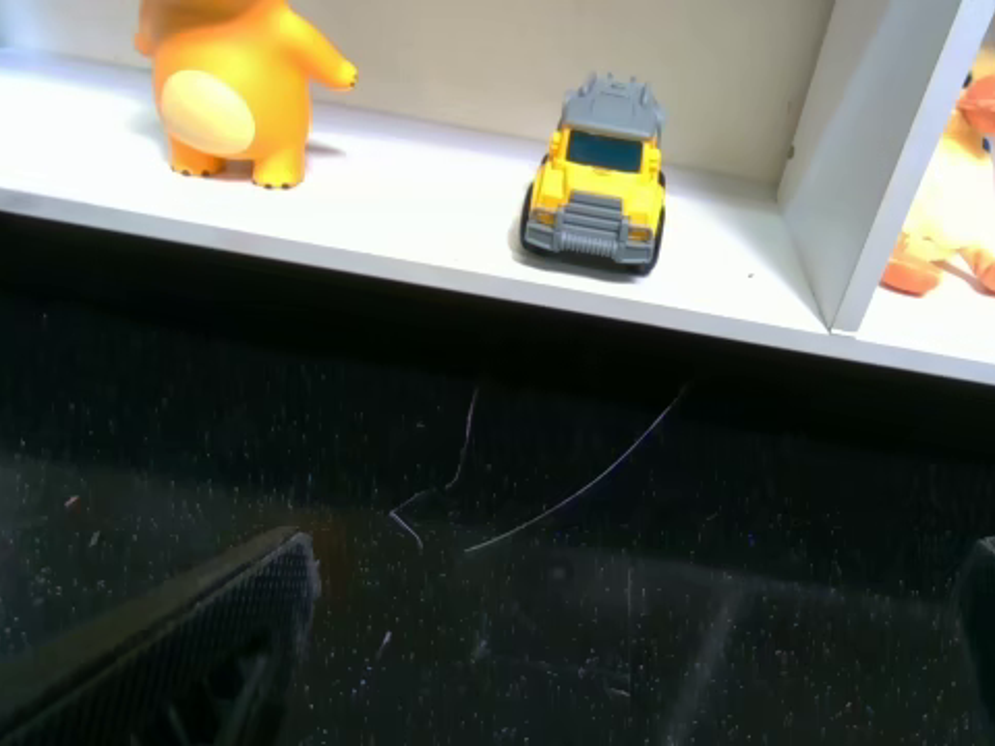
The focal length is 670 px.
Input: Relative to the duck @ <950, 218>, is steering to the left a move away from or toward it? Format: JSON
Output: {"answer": "away from"}
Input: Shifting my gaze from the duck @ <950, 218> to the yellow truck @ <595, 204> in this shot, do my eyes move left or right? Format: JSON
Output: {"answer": "left"}
